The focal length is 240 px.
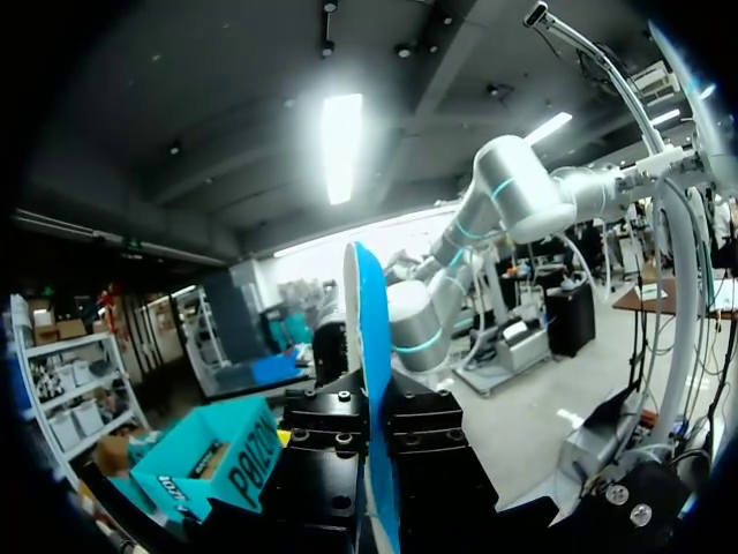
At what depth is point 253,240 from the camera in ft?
17.300

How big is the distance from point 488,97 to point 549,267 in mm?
2613

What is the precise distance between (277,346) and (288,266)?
157.77 inches

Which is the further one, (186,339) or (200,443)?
(186,339)

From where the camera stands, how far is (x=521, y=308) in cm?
207.5

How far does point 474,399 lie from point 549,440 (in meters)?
0.780

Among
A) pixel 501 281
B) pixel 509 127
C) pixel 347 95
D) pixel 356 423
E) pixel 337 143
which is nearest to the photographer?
pixel 356 423

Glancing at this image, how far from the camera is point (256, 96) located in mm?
1714

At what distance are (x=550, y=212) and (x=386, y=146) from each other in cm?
371.3

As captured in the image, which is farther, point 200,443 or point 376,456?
point 200,443

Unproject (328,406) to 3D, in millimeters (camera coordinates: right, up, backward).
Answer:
(-17, -44, -79)

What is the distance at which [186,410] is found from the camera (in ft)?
7.426

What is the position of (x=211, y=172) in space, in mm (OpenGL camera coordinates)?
(-2171, 1468, -2417)

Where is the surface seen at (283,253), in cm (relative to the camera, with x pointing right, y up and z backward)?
(-224.0, 73.8, -552.2)

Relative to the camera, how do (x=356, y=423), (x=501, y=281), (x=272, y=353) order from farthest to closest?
1. (x=501, y=281)
2. (x=272, y=353)
3. (x=356, y=423)

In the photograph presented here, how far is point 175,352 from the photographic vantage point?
3.313 metres

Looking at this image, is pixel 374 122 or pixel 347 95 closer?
pixel 347 95

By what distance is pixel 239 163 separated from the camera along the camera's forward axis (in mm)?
2518

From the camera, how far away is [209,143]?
6.858ft

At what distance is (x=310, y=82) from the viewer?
179.2 centimetres

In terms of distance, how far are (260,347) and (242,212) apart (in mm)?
3807

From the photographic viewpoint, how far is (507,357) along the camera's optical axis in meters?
1.718

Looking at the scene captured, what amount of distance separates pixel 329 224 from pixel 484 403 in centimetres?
487.9
